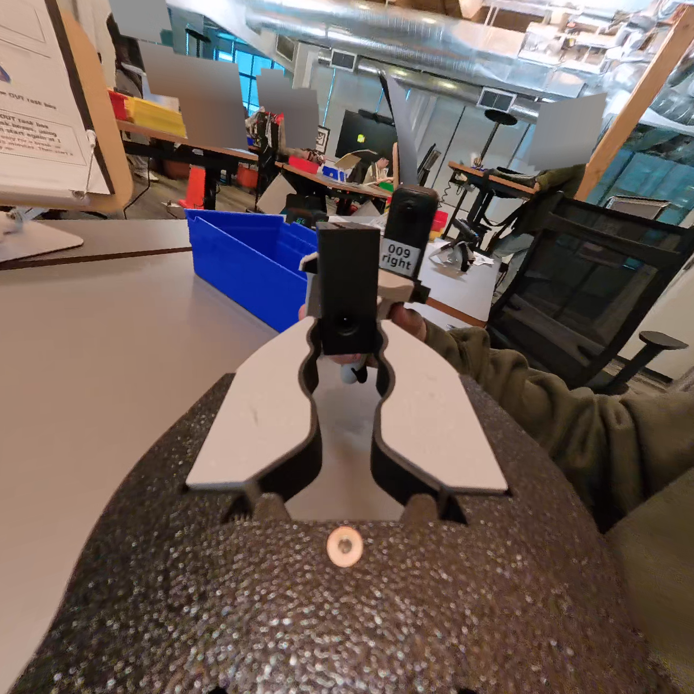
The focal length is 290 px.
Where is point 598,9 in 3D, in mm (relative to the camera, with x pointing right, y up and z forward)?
(2259, 3029, 2617)

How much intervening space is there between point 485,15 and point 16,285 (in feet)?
22.10

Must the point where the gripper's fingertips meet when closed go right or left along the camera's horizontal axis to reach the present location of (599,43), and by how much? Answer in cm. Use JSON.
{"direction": "right", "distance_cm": 314.6}

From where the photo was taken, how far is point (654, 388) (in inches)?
113.74

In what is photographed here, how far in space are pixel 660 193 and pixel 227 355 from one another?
22.281 ft

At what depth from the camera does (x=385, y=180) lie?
4.37 metres

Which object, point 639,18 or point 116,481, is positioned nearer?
point 116,481

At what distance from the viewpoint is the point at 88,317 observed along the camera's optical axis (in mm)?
342

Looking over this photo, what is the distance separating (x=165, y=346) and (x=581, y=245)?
126.6 centimetres

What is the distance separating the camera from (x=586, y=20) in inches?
109.09

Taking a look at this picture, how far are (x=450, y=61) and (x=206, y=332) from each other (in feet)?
22.39

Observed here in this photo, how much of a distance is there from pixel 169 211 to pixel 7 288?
10.401 ft

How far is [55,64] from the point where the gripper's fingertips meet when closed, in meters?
0.53

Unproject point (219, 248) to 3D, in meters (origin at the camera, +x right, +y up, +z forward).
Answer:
(-0.192, 0.148, 0.438)

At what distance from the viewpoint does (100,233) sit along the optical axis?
0.53 m

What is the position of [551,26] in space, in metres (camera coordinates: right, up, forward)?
(2.693, 4.225, 3.843)

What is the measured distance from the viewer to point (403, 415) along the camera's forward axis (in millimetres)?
79

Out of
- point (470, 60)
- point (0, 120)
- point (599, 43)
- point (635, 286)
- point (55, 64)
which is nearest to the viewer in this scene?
point (0, 120)

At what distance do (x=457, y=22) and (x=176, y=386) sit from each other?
652.1 centimetres

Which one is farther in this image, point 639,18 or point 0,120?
point 639,18

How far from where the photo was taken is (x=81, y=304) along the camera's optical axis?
0.36m

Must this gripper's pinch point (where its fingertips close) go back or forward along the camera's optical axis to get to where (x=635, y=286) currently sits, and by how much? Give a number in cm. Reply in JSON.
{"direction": "forward", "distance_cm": 74.1}

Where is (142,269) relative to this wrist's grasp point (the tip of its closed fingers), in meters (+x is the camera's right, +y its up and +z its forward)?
(-0.329, 0.114, 0.325)

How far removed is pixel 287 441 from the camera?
71 mm

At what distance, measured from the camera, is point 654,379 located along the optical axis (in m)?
3.10

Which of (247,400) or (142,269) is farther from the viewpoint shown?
(142,269)

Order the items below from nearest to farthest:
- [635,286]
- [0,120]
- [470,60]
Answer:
[0,120]
[635,286]
[470,60]
